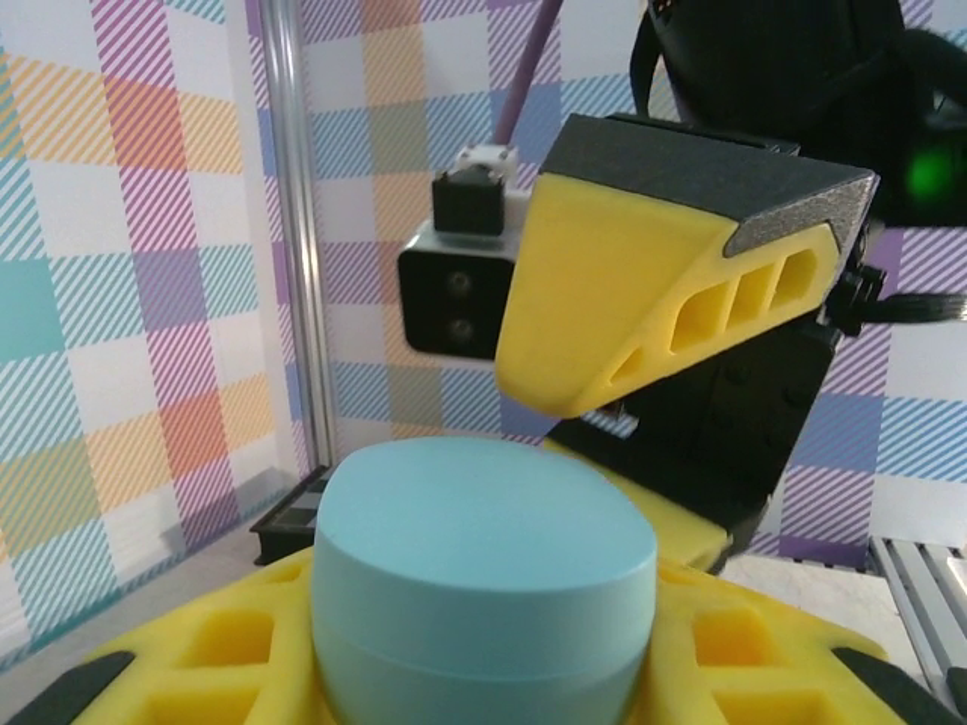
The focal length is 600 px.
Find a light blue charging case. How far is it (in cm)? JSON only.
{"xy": [485, 567], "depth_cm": 5.5}
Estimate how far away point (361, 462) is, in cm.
7.7
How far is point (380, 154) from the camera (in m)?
0.793
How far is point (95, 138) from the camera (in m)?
0.587
